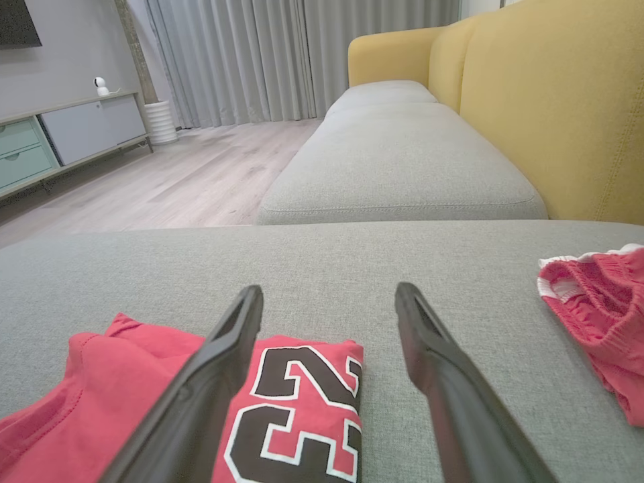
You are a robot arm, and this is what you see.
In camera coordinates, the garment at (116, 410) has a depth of 7.2 in.
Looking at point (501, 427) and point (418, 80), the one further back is point (418, 80).
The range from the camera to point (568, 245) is 14.1 in.
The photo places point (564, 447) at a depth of 6.8 in.
